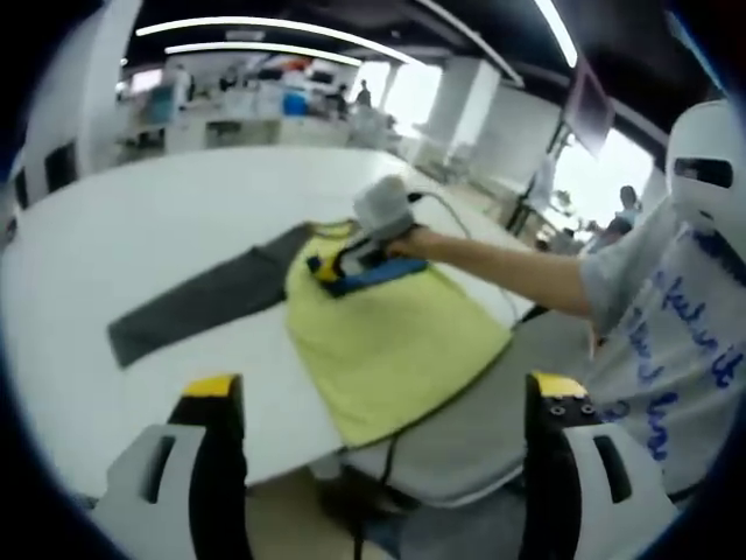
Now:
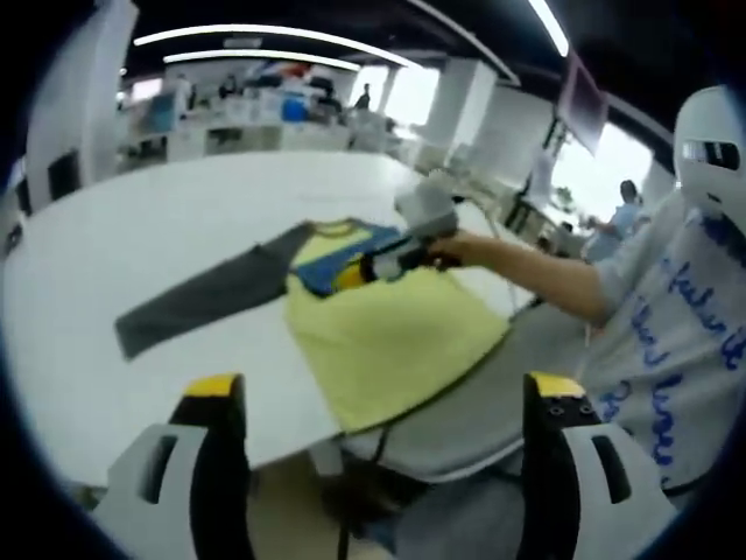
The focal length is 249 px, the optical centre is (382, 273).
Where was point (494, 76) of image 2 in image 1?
[498, 76]
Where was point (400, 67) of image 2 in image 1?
[402, 63]
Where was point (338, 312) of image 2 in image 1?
[338, 318]
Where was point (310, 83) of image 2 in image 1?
[311, 77]
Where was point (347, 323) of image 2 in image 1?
[349, 332]
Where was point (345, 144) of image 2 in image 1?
[345, 140]
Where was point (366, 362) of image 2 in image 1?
[368, 372]
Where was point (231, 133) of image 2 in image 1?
[230, 126]
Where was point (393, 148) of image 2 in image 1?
[393, 145]
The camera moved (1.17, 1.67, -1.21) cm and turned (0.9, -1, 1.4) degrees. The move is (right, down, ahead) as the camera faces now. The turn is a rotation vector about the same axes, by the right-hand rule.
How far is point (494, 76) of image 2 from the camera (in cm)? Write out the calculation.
Same point in image 1: (498, 76)
Lens distortion: too large to triangulate
Depth by eye ≈ 336.7 cm
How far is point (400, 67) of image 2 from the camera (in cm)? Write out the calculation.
Same point in image 1: (402, 63)
Lens distortion: too large to triangulate
Depth by eye ≈ 459.2 cm
